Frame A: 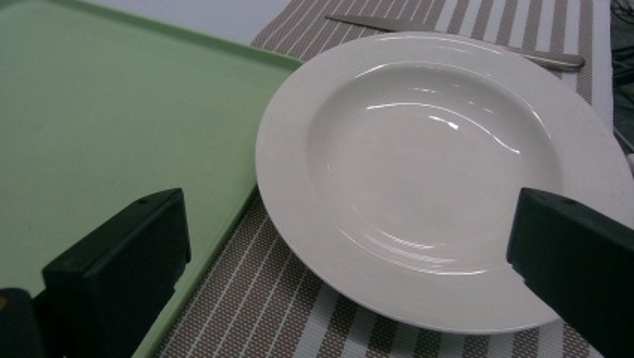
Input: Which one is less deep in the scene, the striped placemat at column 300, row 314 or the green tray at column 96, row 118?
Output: The striped placemat is the nearer one.
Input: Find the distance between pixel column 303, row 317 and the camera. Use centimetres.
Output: That's 17.6 cm.
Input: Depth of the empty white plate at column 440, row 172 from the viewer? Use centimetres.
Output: About 21.6 cm from the camera.
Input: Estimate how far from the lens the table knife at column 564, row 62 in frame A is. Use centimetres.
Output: Close to 27.2 cm.
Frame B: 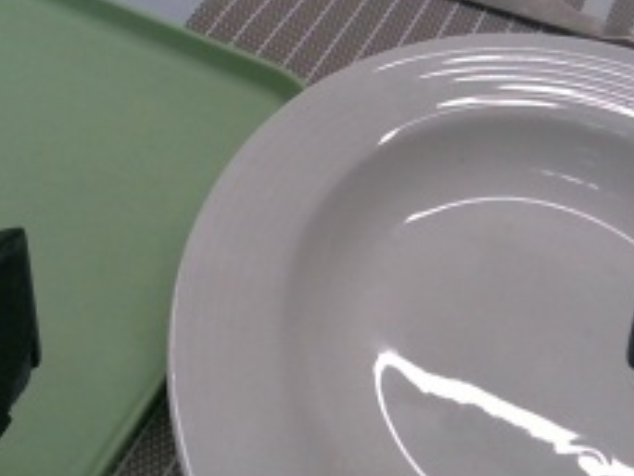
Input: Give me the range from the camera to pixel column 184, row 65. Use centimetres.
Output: The camera is 25.3 cm from pixel column 184, row 65.
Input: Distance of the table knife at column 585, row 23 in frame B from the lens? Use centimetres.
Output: Roughly 26.7 cm from the viewpoint.
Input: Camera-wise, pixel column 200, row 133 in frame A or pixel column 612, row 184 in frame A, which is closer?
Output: Pixel column 612, row 184 in frame A is closer.
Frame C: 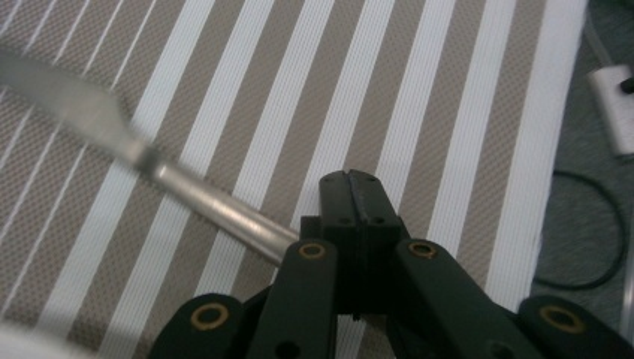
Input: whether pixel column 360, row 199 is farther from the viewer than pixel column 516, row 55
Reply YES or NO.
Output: NO
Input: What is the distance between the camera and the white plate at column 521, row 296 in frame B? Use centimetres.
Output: Around 19.9 cm.
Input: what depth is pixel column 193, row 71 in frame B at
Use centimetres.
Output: Looks like 25.2 cm.
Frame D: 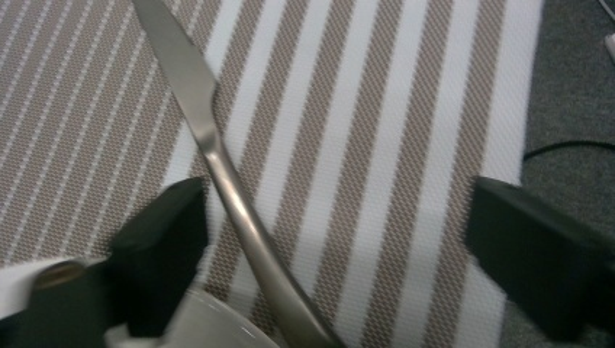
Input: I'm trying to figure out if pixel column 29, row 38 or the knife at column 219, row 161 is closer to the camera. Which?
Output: The knife at column 219, row 161.
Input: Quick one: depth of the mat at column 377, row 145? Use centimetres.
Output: It's about 13.6 cm away.
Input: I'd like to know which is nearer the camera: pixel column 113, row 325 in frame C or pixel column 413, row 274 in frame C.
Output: Pixel column 413, row 274 in frame C is the nearer one.
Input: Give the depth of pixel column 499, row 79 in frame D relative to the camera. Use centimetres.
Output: Somewhere near 13.6 cm.
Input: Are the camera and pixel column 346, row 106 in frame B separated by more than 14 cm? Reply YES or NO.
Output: YES
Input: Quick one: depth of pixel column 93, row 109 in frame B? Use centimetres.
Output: Looks like 24.1 cm.
